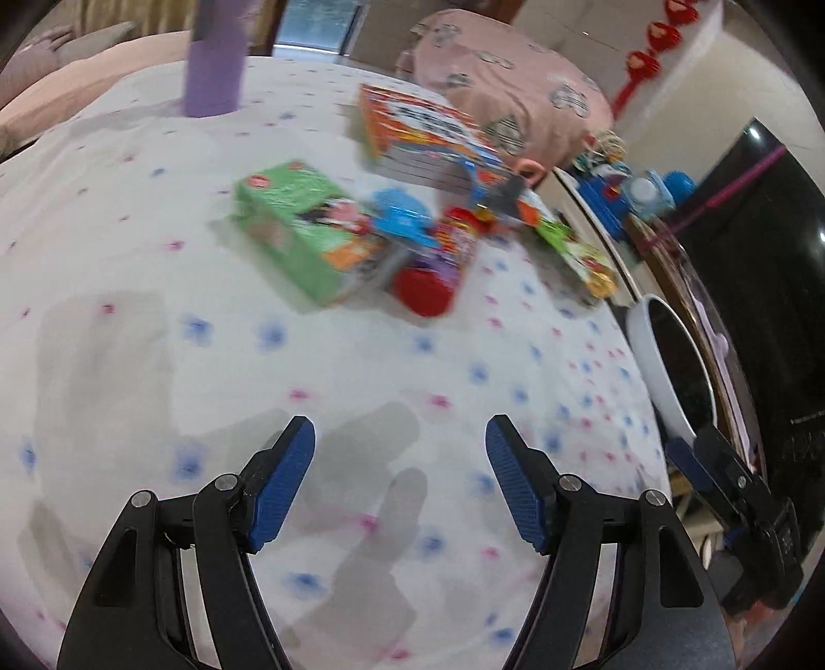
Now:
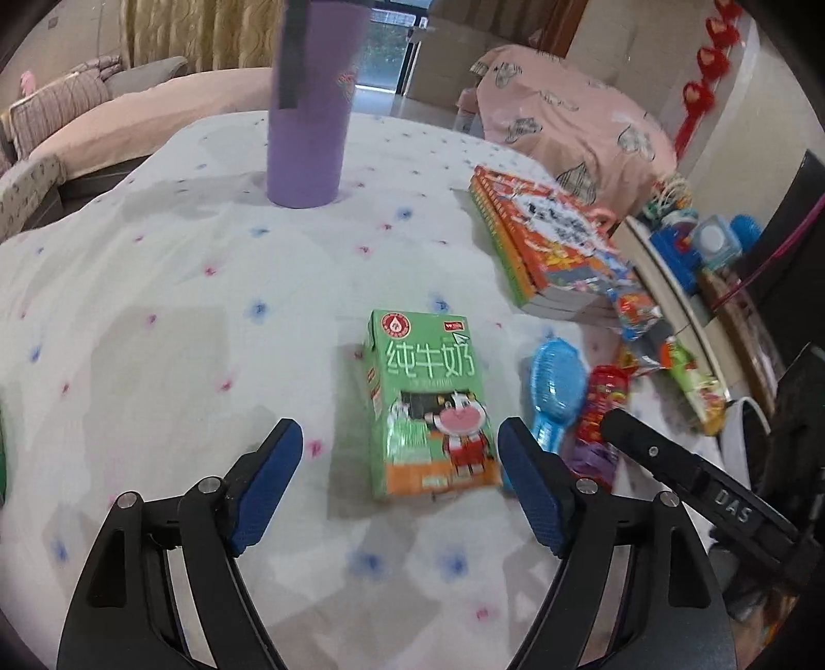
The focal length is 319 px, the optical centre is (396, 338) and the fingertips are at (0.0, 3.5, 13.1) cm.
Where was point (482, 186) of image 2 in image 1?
[362, 97]
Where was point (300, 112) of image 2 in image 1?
[209, 43]
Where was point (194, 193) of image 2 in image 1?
[124, 115]
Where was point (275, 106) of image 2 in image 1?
[191, 41]
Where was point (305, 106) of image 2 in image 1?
[212, 38]
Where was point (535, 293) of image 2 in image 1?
[383, 156]
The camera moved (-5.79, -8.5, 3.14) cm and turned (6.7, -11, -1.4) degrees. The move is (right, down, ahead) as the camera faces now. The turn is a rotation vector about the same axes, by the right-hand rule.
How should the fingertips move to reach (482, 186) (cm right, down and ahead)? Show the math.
In image 1: (362, 97)
Lens distortion: too large to triangulate
Depth ≈ 26.8 cm
Right of the camera ≈ 8.1 cm
Down from the camera ≈ -14.4 cm
Offset = (right, down, depth) - fingertips = (8.1, -14.4, 26.8) - (0.0, 3.5, 13.1) = (8.1, -17.9, 13.7) cm
Would the fingertips close on that exact spot? no
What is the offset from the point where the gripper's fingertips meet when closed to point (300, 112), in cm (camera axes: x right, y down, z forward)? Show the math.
In image 1: (209, 43)
Lens distortion: too large to triangulate
Depth ≈ 16.0 cm
Right of the camera ≈ -6.2 cm
Down from the camera ≈ -14.5 cm
Offset = (right, down, depth) - fingertips = (-6.2, -14.5, 16.0) - (0.0, 3.5, 13.1) = (-6.2, -18.0, 2.9) cm
Would the fingertips close on that exact spot? no
